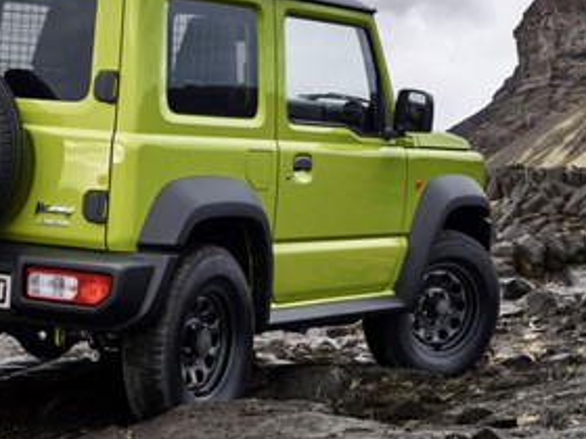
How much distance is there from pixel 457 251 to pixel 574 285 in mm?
5854

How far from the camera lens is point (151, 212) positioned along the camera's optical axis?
198 inches

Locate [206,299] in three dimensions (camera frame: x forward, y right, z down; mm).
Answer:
(5489, -435, 404)

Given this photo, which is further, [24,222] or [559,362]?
[559,362]

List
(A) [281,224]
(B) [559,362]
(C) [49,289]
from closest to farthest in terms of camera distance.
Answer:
(C) [49,289], (A) [281,224], (B) [559,362]

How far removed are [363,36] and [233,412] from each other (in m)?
2.60

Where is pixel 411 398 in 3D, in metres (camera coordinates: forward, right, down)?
(6.11, 0.66, 1.00)

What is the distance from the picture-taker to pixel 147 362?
5101 millimetres

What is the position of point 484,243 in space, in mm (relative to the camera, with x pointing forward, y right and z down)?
(7535, 1316, 166)

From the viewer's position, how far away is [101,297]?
4831 millimetres

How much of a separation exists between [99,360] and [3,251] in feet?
8.63

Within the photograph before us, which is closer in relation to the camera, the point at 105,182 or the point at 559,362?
the point at 105,182

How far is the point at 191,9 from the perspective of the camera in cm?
541

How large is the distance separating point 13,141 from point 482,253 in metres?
3.63

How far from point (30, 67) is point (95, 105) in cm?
44

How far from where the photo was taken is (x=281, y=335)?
970 centimetres

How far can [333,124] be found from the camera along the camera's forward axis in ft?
20.4

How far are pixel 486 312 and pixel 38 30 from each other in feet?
12.1

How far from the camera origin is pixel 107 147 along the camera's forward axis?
4915mm

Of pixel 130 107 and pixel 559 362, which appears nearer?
pixel 130 107

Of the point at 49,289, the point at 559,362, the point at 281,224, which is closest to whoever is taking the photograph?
the point at 49,289

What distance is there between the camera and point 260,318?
5.85 metres

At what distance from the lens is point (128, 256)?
495 centimetres
